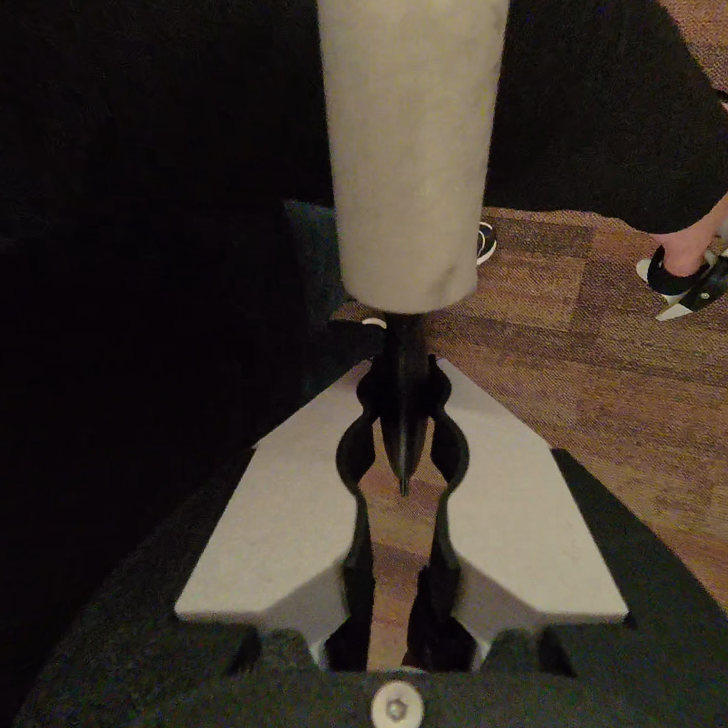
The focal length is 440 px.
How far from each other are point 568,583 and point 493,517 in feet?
0.051

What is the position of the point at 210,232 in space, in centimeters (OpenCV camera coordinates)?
(-6.8, -5.8, 21.8)

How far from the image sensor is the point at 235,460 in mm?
91

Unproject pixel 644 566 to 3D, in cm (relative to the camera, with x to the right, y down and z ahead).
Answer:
(4.4, 3.2, 6.3)

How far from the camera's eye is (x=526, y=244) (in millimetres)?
1129

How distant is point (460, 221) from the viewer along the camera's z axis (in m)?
0.091

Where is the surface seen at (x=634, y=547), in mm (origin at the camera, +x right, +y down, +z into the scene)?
(45, 30, 67)

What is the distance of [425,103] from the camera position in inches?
3.02

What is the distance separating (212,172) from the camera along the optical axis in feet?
0.463

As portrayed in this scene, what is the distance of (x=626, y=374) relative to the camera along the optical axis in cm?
107.0

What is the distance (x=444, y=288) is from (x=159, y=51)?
8.7cm

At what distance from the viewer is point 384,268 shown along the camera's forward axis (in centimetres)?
9.7

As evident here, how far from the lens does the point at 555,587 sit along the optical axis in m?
0.061

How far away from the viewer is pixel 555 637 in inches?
2.20

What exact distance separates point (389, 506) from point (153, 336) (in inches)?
50.48

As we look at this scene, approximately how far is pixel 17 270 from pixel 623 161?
240 millimetres
